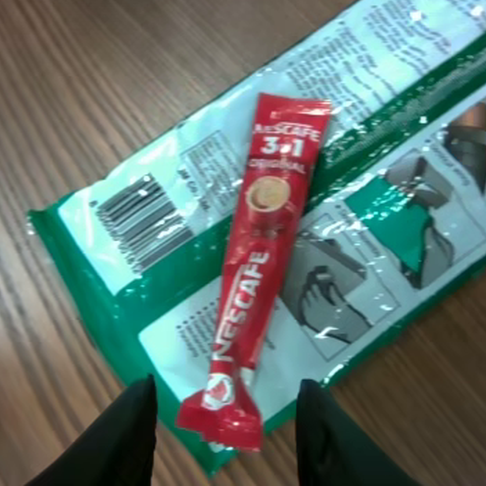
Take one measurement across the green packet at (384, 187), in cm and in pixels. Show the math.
Physical span: about 13.0 cm
Edge pixels: (288, 50), (454, 288)
Span in pixels = sqrt((454 - 288)^2 + (288 - 50)^2) = 290 px
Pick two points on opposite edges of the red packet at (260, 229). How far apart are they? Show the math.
Physical span: about 14.7 cm
Edge pixels: (216, 442), (288, 98)
Span in pixels = sqrt((288 - 216)^2 + (442 - 98)^2) = 351 px
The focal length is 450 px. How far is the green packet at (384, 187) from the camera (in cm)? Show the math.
Distance from the camera = focal length * physical span / span in pixels = 450 * 13.0 / 290 = 20.2 cm
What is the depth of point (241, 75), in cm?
22.6
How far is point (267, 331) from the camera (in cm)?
18.8
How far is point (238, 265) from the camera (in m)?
0.180
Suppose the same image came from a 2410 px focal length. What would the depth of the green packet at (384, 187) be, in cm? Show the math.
Distance from the camera = focal length * physical span / span in pixels = 2410 * 13.0 / 290 = 108.0 cm
